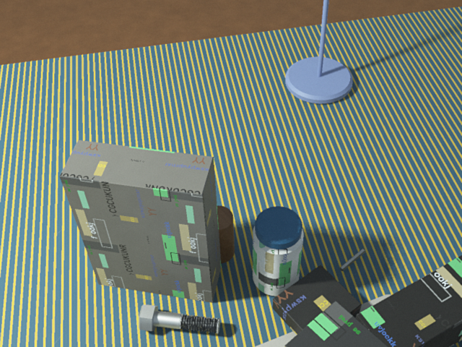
Prompt: Need to know if the jar @ [276, 249] is further from the camera than the point at [118, 79]. Answer yes or no.
Response: No

Prompt: Is the point at [323, 63] farther from the camera than the point at [120, 264], or is it the other way around?
Response: The point at [323, 63]

Prompt: whats closer to the camera the point at [6, 131] or the bolt @ [175, 320]
Response: The bolt @ [175, 320]

Prompt: camera to the box @ [312, 299] distance pls
Report lengths in millimeters.
Response: 766mm

Prompt: Which of these is closer to the viewer: the point at [115, 305] or the point at [189, 169]?
Response: The point at [189, 169]

Prompt: Measure the straight-line distance from the box @ [312, 299] to the jar @ [276, 249]. Report lengths in millimeters.
Response: 96mm

Prompt: How far into the scene is the point at [452, 338], counting from the camera, in millimeters?
Response: 722mm

